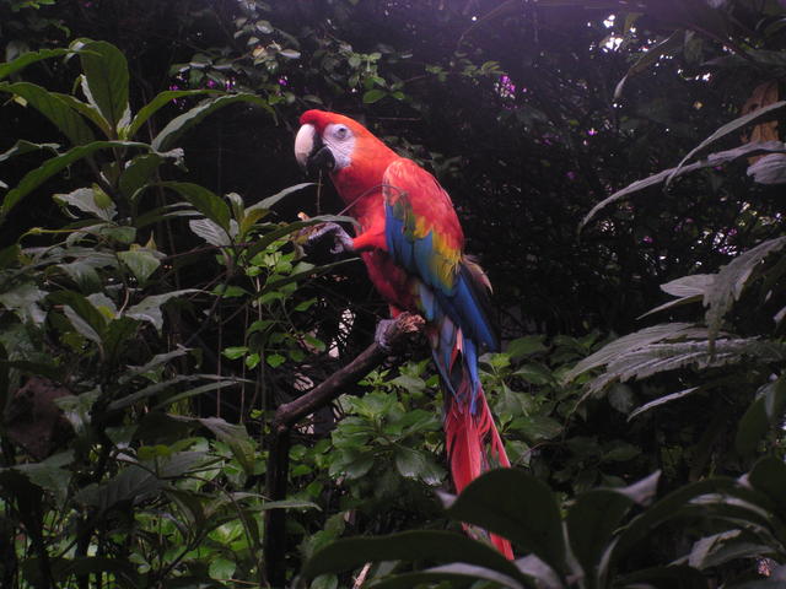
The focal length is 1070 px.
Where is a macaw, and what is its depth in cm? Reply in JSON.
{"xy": [413, 273], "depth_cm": 179.3}
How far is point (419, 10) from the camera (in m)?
2.207
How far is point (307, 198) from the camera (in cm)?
229.5
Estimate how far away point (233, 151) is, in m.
2.242
